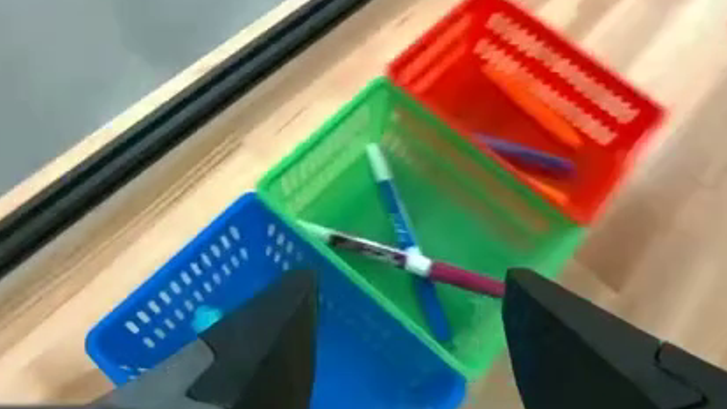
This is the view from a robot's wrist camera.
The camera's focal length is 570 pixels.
<question>How far away from the viewer does the surface at (386, 327) sit, in centimetres?</question>
<answer>30.0 centimeters</answer>
<question>Which one is deeper in the image, the surface at (139, 297) or the surface at (669, 254)?</question>
<answer>The surface at (669, 254)</answer>
<question>Tell me the distance from the camera to the surface at (127, 258). (in centimetres)</question>
<answer>34.5 centimeters</answer>
